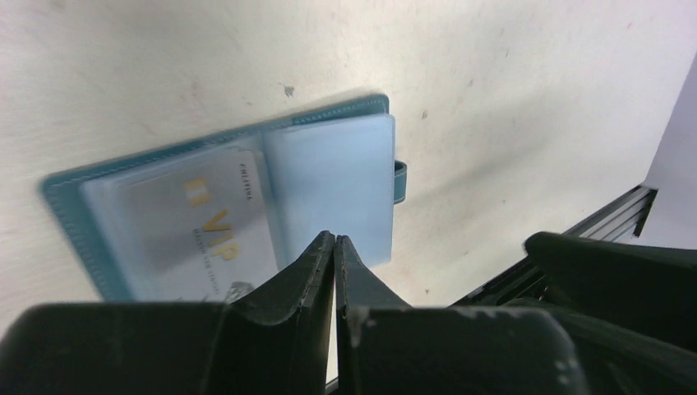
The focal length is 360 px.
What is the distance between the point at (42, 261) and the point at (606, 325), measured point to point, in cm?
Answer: approx. 21.2 centimetres
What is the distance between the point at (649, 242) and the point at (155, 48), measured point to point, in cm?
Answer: approx. 77.4 centimetres
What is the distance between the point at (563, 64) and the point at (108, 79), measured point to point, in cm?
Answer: approx. 31.9 centimetres
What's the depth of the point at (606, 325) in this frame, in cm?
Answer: approx. 12.5 centimetres
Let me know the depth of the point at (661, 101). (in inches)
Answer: approx. 17.6 inches
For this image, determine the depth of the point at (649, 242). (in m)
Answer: approx. 0.608 metres
